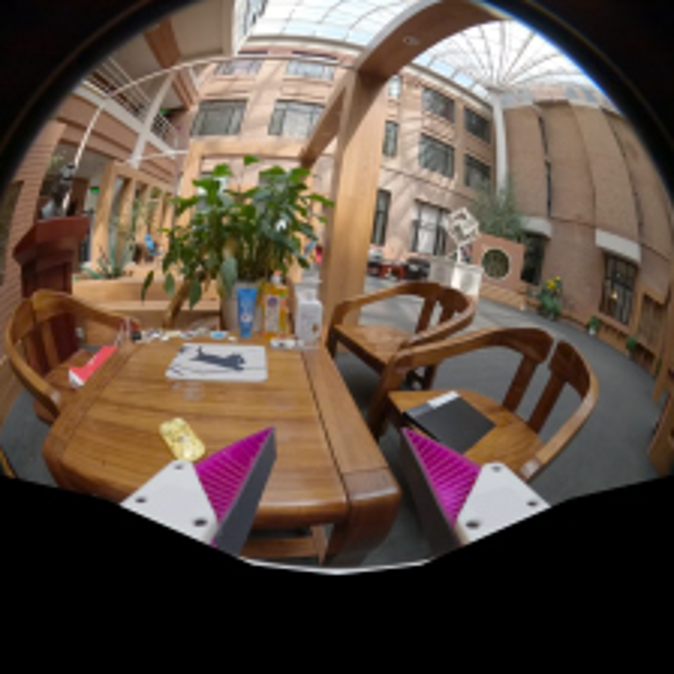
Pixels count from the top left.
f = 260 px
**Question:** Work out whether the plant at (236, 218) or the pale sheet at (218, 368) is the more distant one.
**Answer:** plant

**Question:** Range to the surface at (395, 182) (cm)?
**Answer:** 663.9

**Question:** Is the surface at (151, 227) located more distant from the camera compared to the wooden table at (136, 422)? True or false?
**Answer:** True.

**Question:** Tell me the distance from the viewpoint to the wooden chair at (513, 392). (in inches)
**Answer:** 36.0

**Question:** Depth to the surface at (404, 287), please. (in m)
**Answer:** 1.730

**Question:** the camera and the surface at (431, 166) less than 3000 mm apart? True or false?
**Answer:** False.

